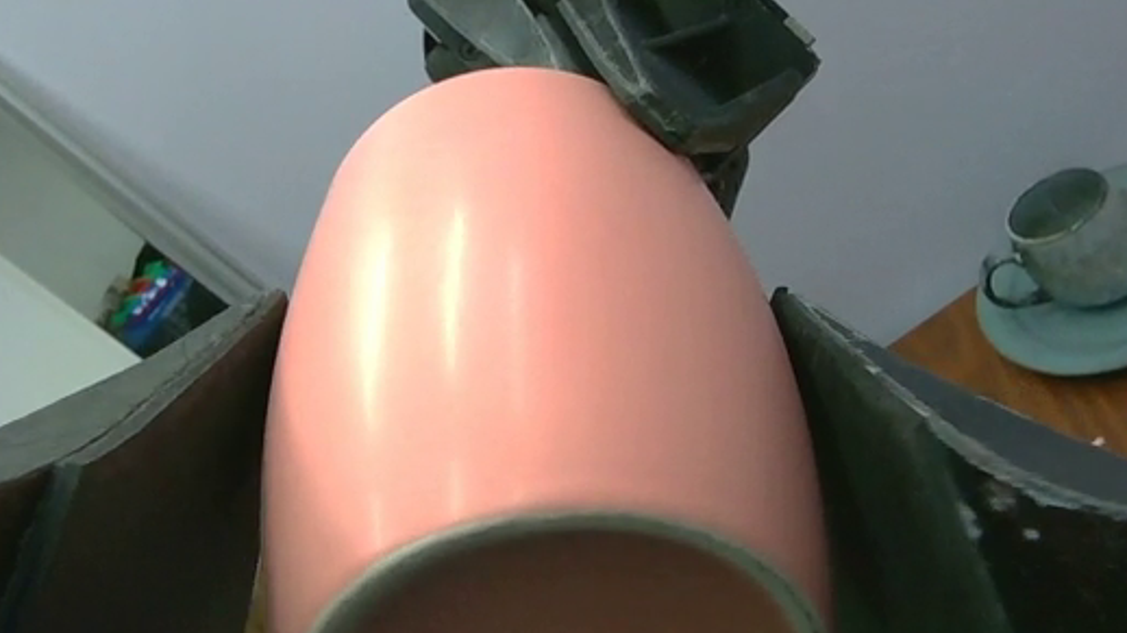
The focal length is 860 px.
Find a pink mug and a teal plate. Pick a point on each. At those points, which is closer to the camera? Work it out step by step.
Pink mug: at (540, 488), depth ≈ 8.5 cm
Teal plate: at (1054, 340), depth ≈ 68.0 cm
Comparison: 8.5 < 68.0
Closer: pink mug
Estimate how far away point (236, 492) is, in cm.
11.0
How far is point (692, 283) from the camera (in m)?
0.11
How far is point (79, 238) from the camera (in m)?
2.47
